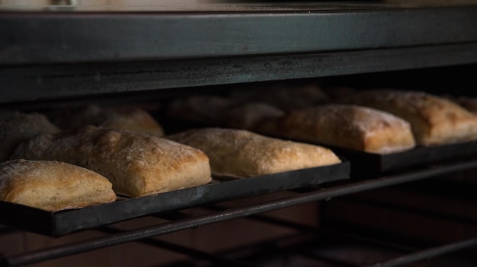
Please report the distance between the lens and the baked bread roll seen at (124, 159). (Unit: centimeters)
114.4
